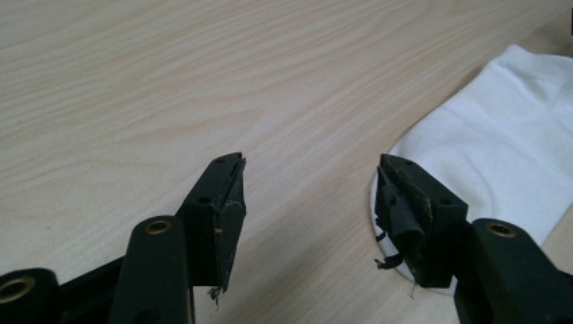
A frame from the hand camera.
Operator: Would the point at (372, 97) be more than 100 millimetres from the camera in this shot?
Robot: Yes.
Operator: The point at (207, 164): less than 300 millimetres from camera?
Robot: Yes.
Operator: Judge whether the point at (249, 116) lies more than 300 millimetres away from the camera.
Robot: No.
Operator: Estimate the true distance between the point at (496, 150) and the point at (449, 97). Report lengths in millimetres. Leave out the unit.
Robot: 45
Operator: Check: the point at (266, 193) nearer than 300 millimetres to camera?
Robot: Yes.
